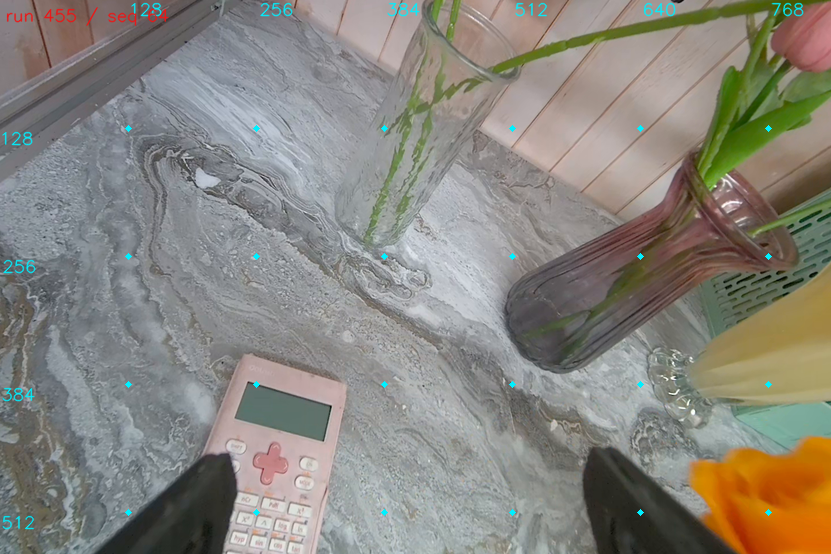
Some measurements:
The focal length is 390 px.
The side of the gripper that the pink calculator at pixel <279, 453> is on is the left.
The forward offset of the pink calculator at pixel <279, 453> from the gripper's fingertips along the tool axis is 9.9 centimetres.
